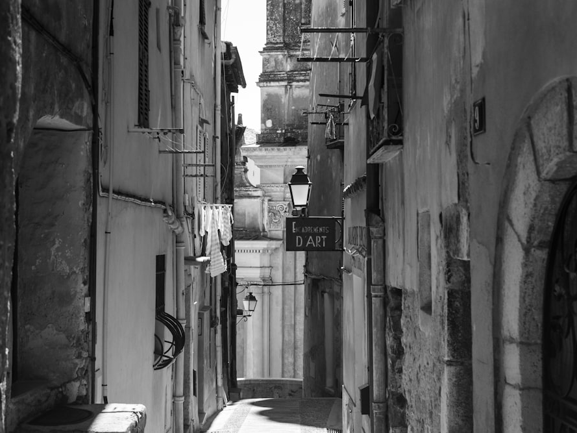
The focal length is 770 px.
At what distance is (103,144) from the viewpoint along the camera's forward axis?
585 cm

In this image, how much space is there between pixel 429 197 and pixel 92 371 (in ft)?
9.23

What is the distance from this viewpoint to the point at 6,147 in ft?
8.09

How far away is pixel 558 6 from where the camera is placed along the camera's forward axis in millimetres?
3202

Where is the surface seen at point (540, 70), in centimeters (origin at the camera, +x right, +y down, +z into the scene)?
(112, -65, 344)

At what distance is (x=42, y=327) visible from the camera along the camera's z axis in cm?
519

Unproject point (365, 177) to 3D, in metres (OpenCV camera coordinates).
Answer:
(0.92, -0.47, 9.29)

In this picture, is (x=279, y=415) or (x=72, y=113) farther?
(x=279, y=415)

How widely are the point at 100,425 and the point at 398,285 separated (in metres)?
3.68

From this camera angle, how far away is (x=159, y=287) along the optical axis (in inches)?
358

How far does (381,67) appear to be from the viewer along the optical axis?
7.35m

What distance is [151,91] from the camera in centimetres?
833

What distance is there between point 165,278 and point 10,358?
15.0 feet

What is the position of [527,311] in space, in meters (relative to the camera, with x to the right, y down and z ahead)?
(1.18, 0.47, 3.83)

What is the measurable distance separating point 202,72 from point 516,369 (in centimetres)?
1136

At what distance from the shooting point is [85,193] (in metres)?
5.35

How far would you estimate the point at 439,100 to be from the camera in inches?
220

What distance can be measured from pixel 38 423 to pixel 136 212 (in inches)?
120

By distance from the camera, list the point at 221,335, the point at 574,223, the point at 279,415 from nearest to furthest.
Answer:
the point at 574,223 < the point at 279,415 < the point at 221,335

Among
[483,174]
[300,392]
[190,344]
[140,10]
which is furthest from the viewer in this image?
[300,392]

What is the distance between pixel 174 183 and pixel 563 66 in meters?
7.26

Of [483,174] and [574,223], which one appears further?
[483,174]

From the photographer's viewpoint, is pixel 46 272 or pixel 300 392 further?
pixel 300 392
